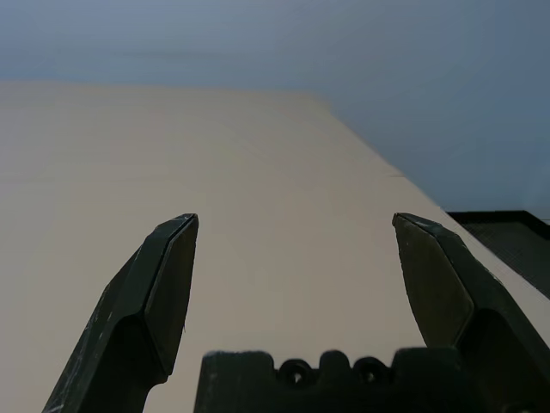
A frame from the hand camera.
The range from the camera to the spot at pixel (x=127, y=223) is 0.349 m.
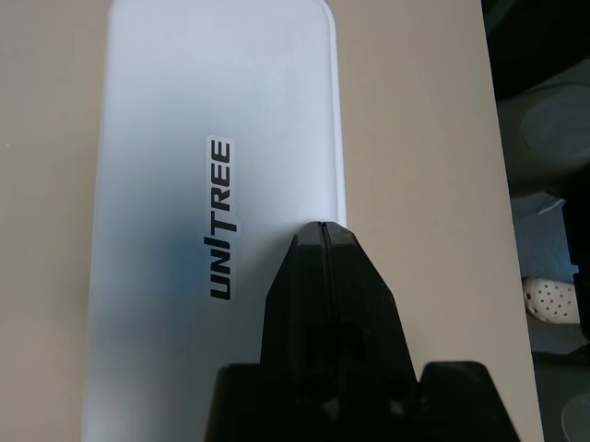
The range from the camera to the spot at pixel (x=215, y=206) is 0.122 m.
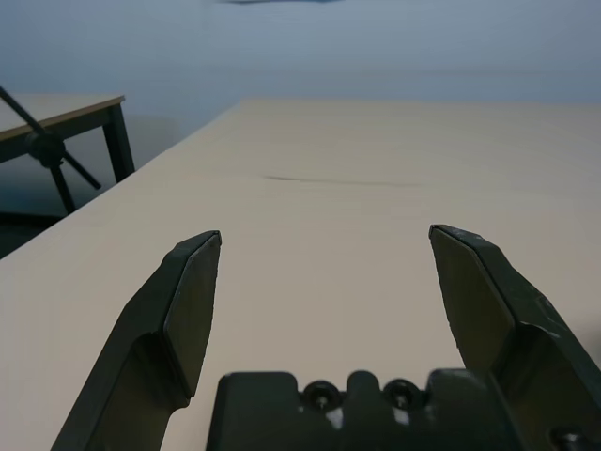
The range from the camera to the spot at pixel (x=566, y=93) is 0.936 m.
